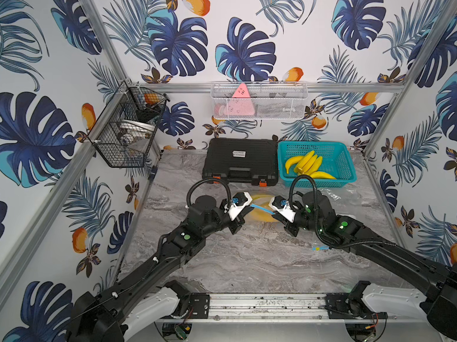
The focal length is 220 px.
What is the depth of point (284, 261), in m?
0.866
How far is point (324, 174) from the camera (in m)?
1.053
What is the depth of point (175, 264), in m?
0.528
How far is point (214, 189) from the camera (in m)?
1.084
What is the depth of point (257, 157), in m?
1.122
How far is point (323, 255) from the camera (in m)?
0.877
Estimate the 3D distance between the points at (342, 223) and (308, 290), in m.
0.371
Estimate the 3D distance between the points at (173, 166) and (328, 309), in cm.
95.2
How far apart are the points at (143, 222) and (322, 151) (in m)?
0.944
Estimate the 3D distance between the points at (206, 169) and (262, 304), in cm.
62.2
